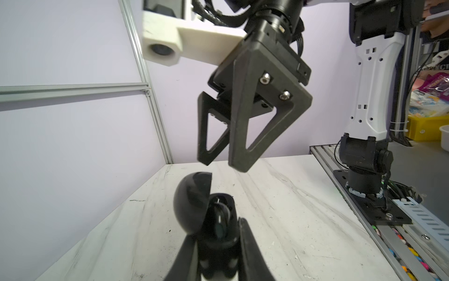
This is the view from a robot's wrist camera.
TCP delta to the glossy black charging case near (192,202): left: 1.5 cm / up: 2.3 cm / back: 0.2 cm
